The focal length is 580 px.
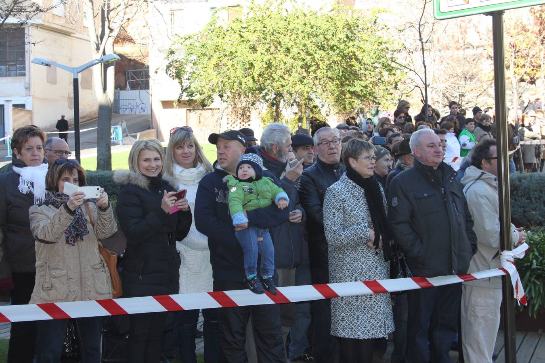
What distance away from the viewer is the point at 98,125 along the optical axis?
16.3m

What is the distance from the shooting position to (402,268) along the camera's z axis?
5.32 metres

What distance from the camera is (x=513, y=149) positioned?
33.9 feet

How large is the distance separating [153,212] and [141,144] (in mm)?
662

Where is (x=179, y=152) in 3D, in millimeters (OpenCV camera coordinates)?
(-863, -266, 5332)

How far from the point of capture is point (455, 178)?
5000 millimetres

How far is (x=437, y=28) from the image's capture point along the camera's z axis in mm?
21719

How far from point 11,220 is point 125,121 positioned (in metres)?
39.3

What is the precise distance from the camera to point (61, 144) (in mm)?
6152

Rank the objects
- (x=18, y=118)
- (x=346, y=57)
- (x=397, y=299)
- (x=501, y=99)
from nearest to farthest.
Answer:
(x=501, y=99) → (x=397, y=299) → (x=346, y=57) → (x=18, y=118)

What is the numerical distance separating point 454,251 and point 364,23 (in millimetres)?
16923

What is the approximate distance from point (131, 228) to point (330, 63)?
1643 cm

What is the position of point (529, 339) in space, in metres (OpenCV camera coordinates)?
(2.68, 1.65, 6.02)

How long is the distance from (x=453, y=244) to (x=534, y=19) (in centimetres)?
1812

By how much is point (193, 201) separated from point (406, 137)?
3034 millimetres

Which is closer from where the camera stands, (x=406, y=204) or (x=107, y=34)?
(x=406, y=204)

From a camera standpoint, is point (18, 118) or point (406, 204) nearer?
point (406, 204)

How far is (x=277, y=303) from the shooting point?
4570mm

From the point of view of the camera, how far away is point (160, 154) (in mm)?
4938

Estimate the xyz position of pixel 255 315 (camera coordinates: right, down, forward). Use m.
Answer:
(-0.14, 1.06, 4.57)

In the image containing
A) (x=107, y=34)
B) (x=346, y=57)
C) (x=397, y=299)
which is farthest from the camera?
(x=346, y=57)

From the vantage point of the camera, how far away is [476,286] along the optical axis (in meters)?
5.22

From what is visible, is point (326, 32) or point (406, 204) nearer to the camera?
point (406, 204)
